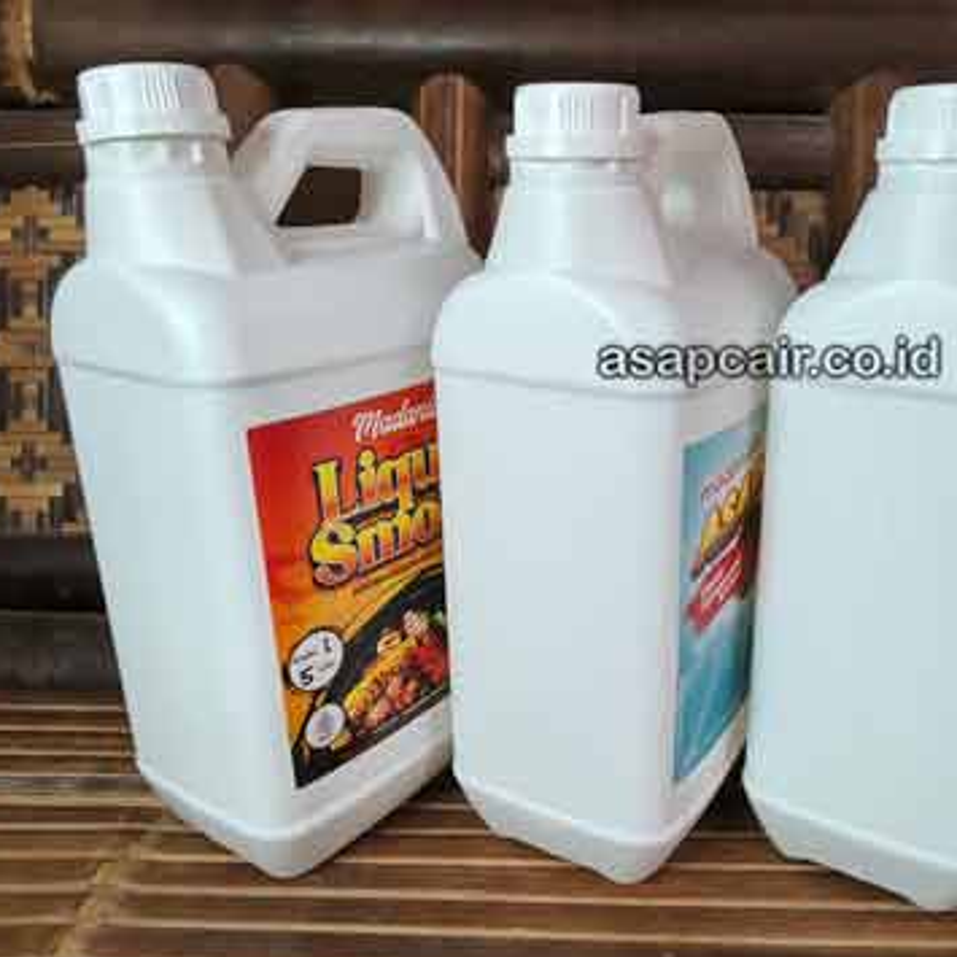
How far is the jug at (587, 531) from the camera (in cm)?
40.1
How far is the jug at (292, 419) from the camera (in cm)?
39.9
